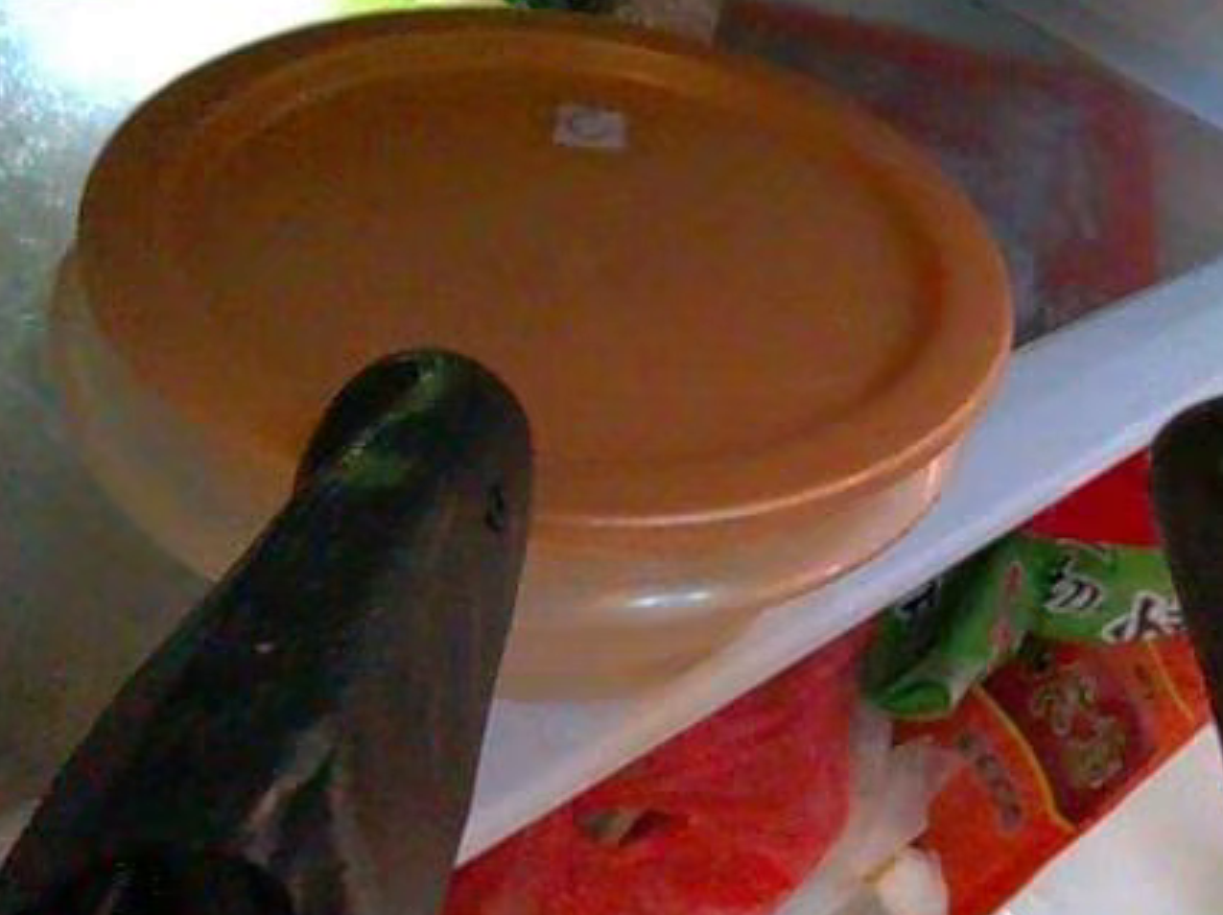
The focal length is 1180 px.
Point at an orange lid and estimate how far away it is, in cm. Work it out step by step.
Pixel: (735, 297)
Endpoints: (97, 168), (998, 371)
Span in the image = sqrt((998 - 97)^2 + (371 - 168)^2) = 924 px
Physical span: about 14.4 cm
Depth = focal length * physical span / span in the image = 1180 * 14.4 / 924 = 18.4 cm
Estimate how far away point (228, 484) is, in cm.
14.5
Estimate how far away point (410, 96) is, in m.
0.227
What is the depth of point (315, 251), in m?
0.186
